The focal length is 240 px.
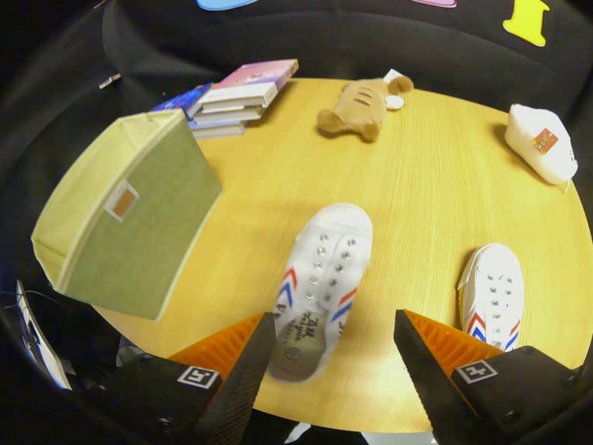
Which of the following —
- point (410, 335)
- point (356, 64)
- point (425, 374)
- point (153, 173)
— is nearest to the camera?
point (425, 374)

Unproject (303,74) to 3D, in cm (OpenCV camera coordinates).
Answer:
(0.1, -54.3, 65.5)

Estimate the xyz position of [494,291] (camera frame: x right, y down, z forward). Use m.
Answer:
(0.205, 0.088, 0.186)

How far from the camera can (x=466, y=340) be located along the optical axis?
0.276ft

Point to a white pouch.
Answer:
(542, 144)

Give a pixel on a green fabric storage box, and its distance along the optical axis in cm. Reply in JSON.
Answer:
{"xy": [132, 212], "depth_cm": 22.9}

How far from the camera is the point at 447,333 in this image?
0.095 metres

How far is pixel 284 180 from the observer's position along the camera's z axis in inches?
15.75

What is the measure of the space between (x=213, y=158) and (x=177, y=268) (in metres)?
0.263

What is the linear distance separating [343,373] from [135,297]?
0.274 m

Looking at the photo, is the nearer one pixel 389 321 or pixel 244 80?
pixel 389 321

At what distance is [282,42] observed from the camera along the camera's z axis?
21.85 inches

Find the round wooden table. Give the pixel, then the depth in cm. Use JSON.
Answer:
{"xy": [434, 187], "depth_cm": 33.3}

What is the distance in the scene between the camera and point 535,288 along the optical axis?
0.660 feet

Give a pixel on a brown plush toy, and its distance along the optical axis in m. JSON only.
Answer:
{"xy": [359, 111], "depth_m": 0.388}

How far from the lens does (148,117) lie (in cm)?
28.7

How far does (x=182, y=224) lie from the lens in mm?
324

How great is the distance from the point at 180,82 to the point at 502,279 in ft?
4.019

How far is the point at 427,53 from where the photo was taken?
1.444ft

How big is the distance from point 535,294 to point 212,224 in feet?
1.632

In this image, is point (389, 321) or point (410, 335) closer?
point (410, 335)
